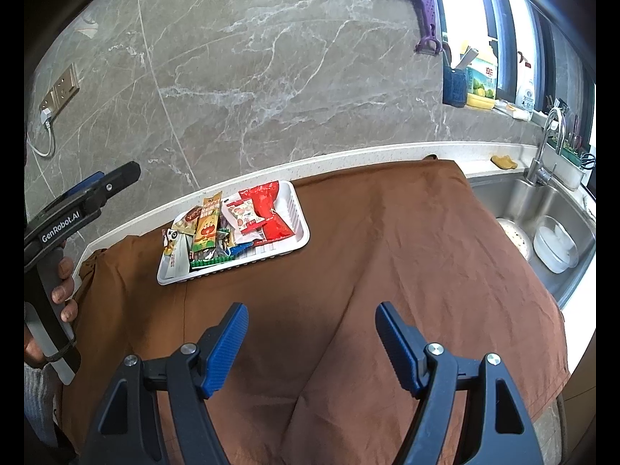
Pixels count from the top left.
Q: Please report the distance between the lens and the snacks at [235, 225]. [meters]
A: 0.328 metres
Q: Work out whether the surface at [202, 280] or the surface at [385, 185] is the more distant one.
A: the surface at [385, 185]
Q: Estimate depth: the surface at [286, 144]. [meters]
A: 0.399 metres
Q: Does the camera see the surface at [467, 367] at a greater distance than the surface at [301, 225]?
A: no
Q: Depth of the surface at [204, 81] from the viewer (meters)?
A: 0.267 metres
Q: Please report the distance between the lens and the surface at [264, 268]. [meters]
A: 0.324 metres
